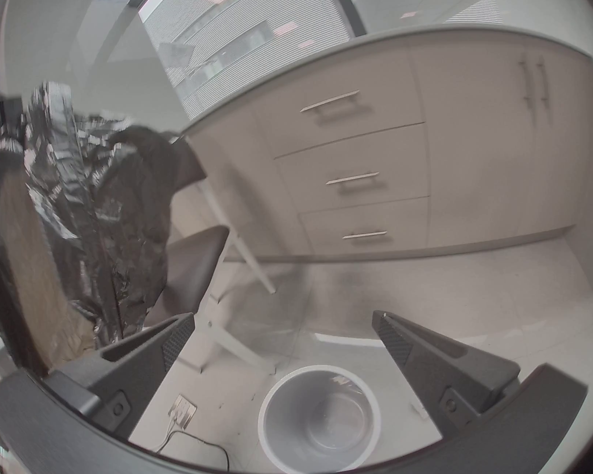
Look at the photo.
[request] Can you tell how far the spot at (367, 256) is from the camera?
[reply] About 82.7 cm
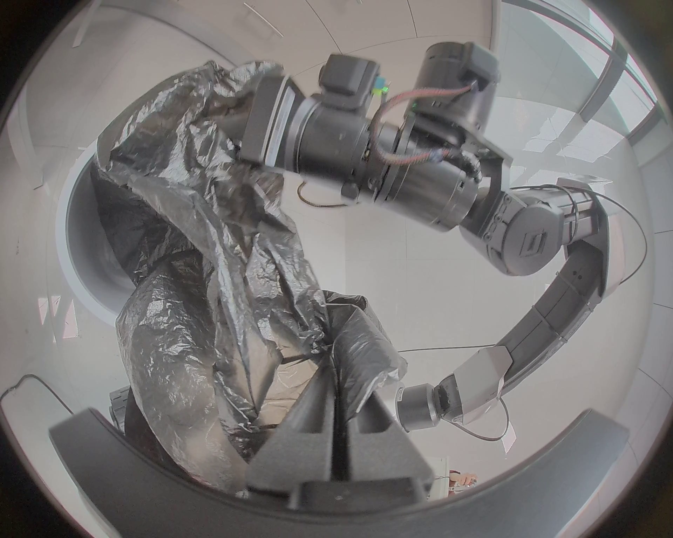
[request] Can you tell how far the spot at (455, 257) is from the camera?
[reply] About 90.4 cm
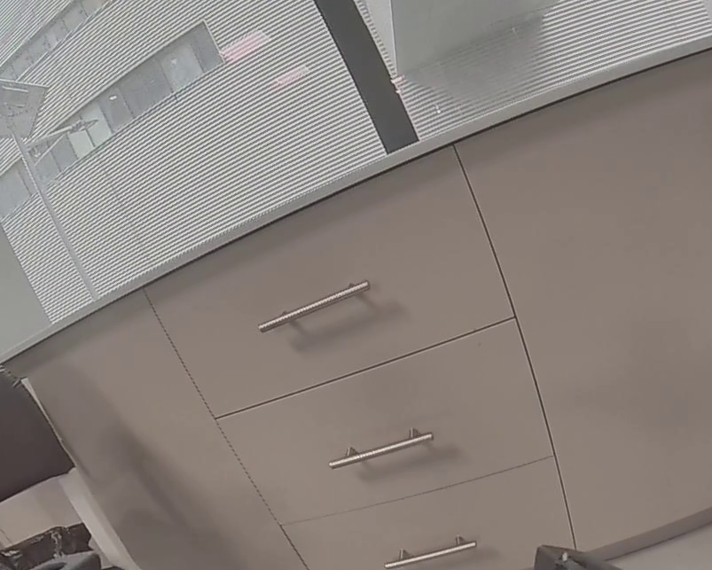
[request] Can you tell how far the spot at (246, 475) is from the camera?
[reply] About 66.9 cm
